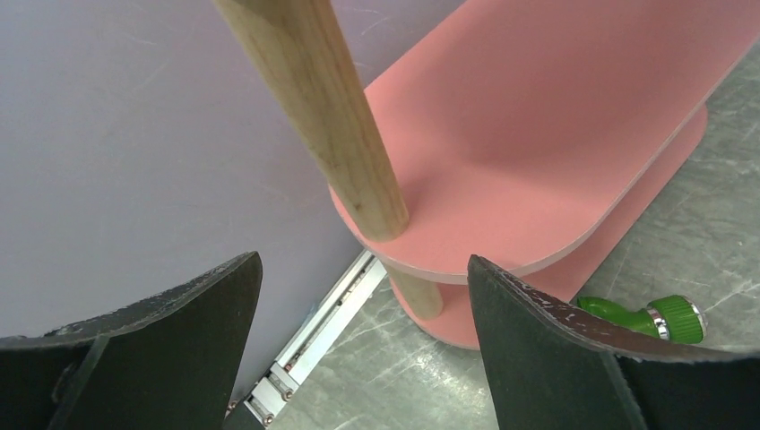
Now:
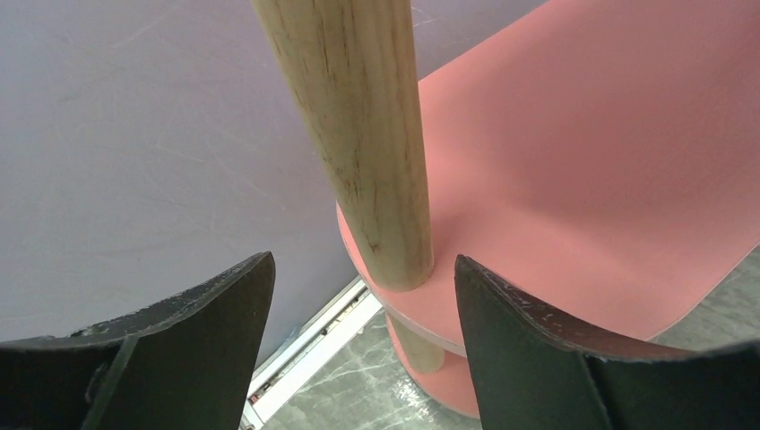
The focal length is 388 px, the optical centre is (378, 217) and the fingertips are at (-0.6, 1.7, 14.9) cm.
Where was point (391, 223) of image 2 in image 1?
[365, 187]
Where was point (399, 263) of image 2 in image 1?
[379, 217]
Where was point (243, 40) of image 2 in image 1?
[232, 64]
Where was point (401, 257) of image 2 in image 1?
[379, 212]
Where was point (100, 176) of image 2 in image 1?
[139, 193]
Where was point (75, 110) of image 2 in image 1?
[115, 143]
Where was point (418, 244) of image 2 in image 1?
[389, 200]
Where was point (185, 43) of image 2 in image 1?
[189, 75]
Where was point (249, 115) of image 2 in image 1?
[247, 124]
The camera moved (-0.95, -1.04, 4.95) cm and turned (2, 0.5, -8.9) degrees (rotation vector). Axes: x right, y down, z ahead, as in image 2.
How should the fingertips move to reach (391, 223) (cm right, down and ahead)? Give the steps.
Match in image 1: (365, 187)
Lens distortion: small
Corrected for the turn = (365, 187) rotated by (-2, -0.5, 8.9) degrees = (365, 199)
Shift in x = 365 - 391 = -26 px
Pixels from centre = 365 - 378 = -13 px
Depth = (focal length × move right - pixels from centre × move ahead) / shift = (388 × (-0.95) - (-13) × 4.95) / (-26) = (-368.6 - (-64.35)) / (-26) = -304.25 / (-26) = 11.7 cm
Right of the camera = (x - centre x) × depth / focal length = (391 - 378) × 11.7 / 388 = 0.4 cm
Down from the camera = (y - centre y) × depth / focal length = (223 - 217) × 11.7 / 388 = 0.2 cm
From the fingertips = (right, down, depth) - fingertips = (0.4, 0.2, 11.7) - (-0.6, 1.7, 14.9) = (1.0, -1.5, -3.2) cm
Between the fingers? no
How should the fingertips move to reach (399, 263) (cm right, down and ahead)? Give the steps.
Match in image 1: (379, 217)
Lens distortion: small
Corrected for the turn = (379, 217) rotated by (-2, -0.5, 8.9) degrees = (375, 230)
Shift in y = 230 - 263 = -33 px
Pixels from centre = 230 - 217 = 13 px
Depth = (focal length × move down - pixels from centre × move ahead) / shift = (388 × (-1.04) - 13 × 4.95) / (-33) = (-403.52 - 64.35) / (-33) = -467.87 / (-33) = 14.2 cm
Right of the camera = (x - centre x) × depth / focal length = (399 - 378) × 14.2 / 388 = 0.8 cm
Down from the camera = (y - centre y) × depth / focal length = (263 - 217) × 14.2 / 388 = 1.7 cm
From the fingertips = (right, down, depth) - fingertips = (0.8, 1.7, 14.2) - (-0.6, 1.7, 14.9) = (1.4, 0.0, -0.7) cm
Between the fingers? yes
